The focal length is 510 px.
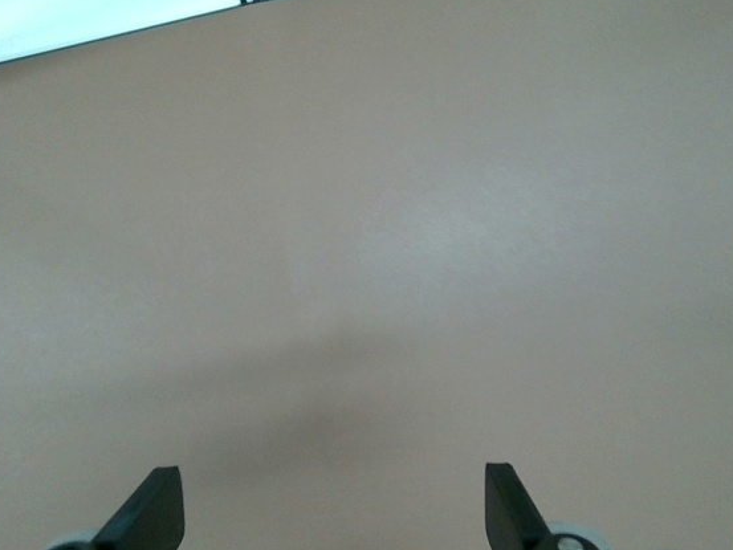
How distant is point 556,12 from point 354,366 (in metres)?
0.41

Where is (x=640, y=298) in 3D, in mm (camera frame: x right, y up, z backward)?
(271, -24, -503)

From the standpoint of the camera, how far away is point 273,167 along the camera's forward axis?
1.740 feet

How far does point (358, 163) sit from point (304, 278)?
0.425 ft

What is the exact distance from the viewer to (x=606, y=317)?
50.5cm

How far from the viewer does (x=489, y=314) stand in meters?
0.51

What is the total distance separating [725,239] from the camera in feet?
1.64

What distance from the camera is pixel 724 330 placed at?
496 millimetres

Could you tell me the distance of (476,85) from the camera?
519mm

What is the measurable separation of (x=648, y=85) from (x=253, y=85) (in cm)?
39.7

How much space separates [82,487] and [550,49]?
0.66 metres

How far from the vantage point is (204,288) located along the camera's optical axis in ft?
1.74

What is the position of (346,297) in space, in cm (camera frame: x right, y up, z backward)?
(-2.0, -2.3, -52.2)

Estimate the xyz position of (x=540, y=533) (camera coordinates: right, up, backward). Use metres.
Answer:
(0.039, -0.057, -0.112)

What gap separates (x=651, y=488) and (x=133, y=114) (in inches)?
25.62

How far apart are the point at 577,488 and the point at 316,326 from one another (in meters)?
0.31

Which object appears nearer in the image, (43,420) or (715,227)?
(715,227)

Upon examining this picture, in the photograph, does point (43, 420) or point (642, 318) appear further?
point (43, 420)

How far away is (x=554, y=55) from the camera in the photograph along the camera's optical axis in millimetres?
514

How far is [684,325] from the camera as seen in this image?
19.64 inches
